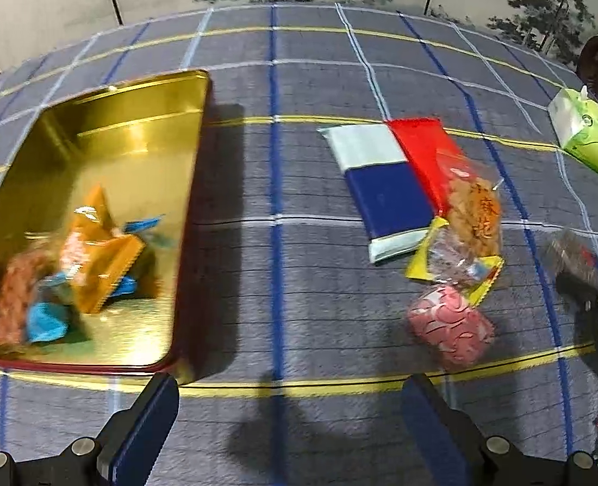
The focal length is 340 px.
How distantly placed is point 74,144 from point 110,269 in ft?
0.63

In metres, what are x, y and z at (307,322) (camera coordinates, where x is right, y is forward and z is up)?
(0.005, 0.191, -0.046)

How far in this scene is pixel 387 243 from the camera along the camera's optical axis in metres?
0.21

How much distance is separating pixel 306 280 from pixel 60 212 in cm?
21.5

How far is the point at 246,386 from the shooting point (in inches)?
6.73

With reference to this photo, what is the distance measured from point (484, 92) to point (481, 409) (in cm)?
36.2

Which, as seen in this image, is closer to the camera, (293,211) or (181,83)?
(293,211)

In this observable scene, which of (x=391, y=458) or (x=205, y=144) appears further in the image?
(x=205, y=144)

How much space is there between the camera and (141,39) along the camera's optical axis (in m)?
0.40

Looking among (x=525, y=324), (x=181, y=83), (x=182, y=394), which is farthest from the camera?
(x=181, y=83)

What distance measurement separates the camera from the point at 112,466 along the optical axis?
2.23 inches

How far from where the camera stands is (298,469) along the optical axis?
0.481ft

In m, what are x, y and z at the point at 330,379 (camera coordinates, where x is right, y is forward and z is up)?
(0.018, 0.174, -0.075)

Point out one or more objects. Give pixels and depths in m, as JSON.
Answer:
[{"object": "blue-and-white packet", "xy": [384, 190], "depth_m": 0.226}, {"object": "pink-wrapped roll", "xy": [452, 329], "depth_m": 0.168}, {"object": "red packet", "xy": [422, 152], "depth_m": 0.253}, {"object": "checked tablecloth", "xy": [292, 272], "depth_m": 0.206}, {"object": "gold tin", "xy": [20, 179], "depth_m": 0.211}]

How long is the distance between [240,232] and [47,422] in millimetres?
189

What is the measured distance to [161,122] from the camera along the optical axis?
28.0cm

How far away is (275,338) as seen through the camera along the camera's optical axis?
186 mm

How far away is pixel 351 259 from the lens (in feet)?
0.70
